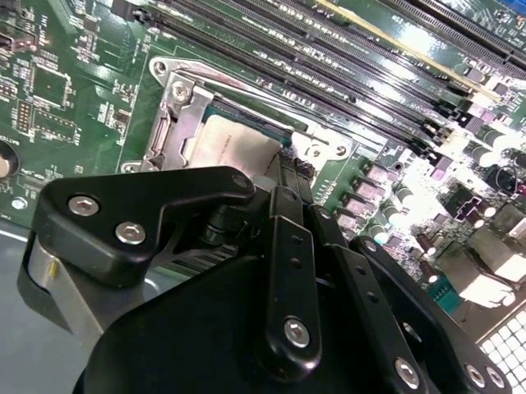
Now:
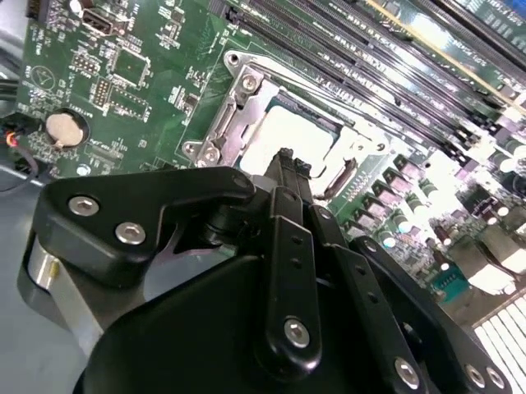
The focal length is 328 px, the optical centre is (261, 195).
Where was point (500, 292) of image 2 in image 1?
[497, 305]
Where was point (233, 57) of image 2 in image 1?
[160, 64]
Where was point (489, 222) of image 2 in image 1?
[476, 226]
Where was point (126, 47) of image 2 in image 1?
[41, 64]
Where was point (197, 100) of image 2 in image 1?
[129, 116]
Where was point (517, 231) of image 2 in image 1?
[509, 234]
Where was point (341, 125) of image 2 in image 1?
[291, 131]
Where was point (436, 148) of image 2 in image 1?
[404, 147]
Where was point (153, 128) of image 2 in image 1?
[86, 151]
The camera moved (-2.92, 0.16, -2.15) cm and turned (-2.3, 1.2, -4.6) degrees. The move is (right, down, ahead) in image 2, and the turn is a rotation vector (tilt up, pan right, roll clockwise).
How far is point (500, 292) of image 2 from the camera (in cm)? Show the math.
In image 1: (497, 305)
Lens distortion: small
Without the rotation = (497, 305) rotated by (2.3, -1.2, 4.6) degrees = (475, 307)
Shift in x = 475 - 500 = -25 px
Pixels from centre = 475 - 261 = 214 px
Depth = (focal length * move right - pixels from centre * move ahead) / shift = (328 * (-2.92) - 214 * (-2.15)) / (-25) = (-957.76 - (-460.1)) / (-25) = -497.66 / (-25) = 19.9 cm
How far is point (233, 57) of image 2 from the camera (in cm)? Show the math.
In image 1: (160, 64)
Lens distortion: small
Without the rotation = (160, 64) rotated by (2.3, -1.2, 4.6) degrees = (162, 39)
Shift in x = 162 - 233 = -71 px
Pixels from centre = 162 - 261 = -99 px
Depth = (focal length * move right - pixels from centre * move ahead) / shift = (328 * (-2.92) - (-99) * (-2.15)) / (-71) = (-957.76 - 212.85) / (-71) = -1170.61 / (-71) = 16.5 cm
